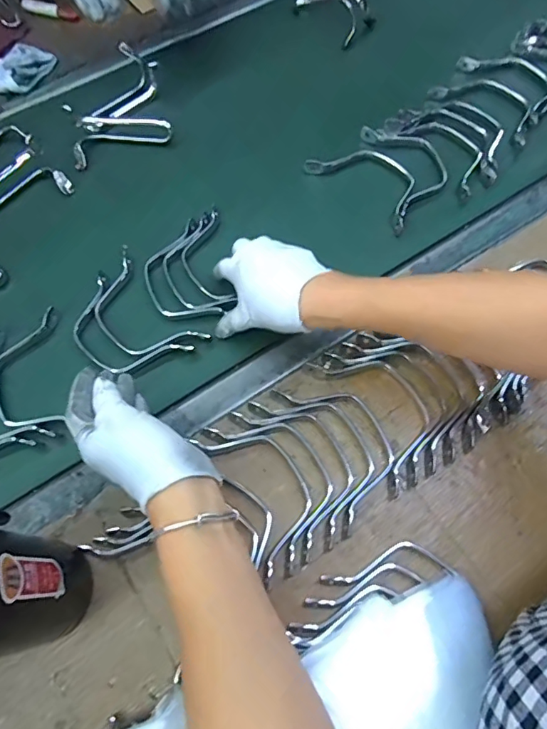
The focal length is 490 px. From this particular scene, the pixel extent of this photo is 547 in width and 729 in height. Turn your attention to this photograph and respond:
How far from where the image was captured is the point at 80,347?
49.3 cm

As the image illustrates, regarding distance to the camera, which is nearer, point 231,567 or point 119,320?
point 231,567

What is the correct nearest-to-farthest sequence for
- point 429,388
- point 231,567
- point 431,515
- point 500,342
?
point 231,567
point 500,342
point 431,515
point 429,388

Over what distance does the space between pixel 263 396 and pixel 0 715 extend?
0.322 m

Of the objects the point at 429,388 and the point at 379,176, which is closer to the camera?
the point at 429,388

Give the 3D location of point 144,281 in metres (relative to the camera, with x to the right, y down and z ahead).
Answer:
(-0.138, -0.089, 0.525)

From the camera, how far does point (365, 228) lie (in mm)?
556

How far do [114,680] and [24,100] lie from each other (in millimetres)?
720

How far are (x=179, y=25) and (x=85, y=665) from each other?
83.6cm

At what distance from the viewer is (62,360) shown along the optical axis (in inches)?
19.28

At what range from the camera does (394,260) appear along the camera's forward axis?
533 mm

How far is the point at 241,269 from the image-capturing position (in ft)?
1.524

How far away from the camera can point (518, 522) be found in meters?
0.423

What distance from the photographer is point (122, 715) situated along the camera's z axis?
1.197 feet

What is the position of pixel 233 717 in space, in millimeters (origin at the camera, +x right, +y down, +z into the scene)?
(-22, 195, 271)

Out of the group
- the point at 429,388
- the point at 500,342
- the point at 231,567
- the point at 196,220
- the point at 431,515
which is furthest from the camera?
the point at 196,220

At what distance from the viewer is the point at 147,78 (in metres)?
0.656

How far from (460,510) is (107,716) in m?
0.324

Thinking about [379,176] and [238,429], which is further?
[379,176]

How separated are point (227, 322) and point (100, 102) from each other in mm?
419

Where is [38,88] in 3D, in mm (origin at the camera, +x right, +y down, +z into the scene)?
(-331, -389, 692)

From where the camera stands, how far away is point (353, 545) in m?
0.410

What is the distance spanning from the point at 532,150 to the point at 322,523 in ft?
1.686
